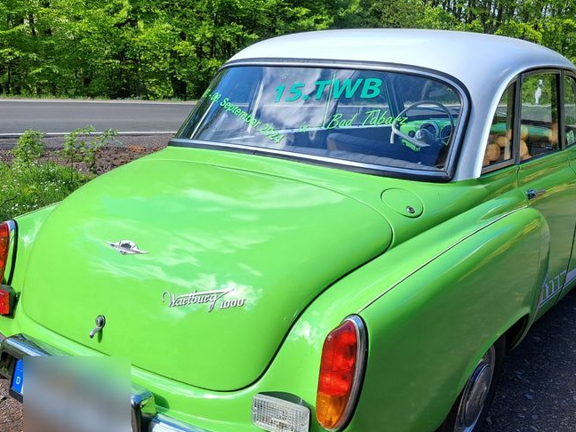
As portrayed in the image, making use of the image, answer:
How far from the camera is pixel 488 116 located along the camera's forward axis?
9.95 ft

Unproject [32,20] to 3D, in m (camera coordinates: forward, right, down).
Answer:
(20.89, -8.19, -6.24)

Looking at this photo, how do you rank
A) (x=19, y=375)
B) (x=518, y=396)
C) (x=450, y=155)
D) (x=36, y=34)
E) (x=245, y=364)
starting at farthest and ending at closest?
1. (x=36, y=34)
2. (x=518, y=396)
3. (x=450, y=155)
4. (x=19, y=375)
5. (x=245, y=364)

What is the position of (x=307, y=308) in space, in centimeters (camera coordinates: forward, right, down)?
(209, 6, 31)

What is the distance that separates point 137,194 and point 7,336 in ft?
2.58

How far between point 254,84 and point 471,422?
80.4 inches

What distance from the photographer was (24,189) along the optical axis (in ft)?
18.5

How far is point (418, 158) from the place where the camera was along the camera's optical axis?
2.91 m

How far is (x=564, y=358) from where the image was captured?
12.7ft

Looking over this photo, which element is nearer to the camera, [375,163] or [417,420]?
[417,420]

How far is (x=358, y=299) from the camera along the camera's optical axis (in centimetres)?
205

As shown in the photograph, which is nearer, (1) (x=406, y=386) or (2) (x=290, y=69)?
(1) (x=406, y=386)

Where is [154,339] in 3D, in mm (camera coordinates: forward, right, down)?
(2187, -464, 428)

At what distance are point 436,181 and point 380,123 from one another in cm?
43

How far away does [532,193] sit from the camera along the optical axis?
3245 millimetres

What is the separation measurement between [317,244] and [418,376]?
578 millimetres

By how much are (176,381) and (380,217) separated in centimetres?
100

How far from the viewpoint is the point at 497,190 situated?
3.02 meters

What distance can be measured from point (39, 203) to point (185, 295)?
3873 millimetres

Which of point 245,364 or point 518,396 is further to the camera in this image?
point 518,396

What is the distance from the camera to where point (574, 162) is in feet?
12.9

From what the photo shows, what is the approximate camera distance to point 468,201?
282 cm

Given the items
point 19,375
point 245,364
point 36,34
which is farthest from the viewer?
point 36,34
